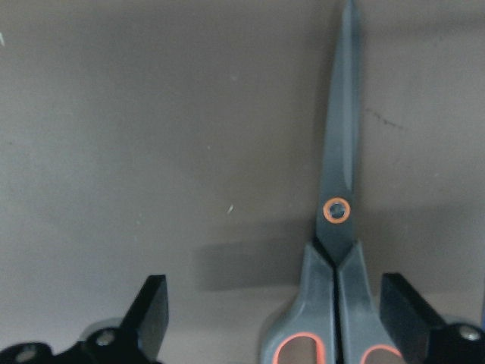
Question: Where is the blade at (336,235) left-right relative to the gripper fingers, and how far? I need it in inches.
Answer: Right: 1.0 inches

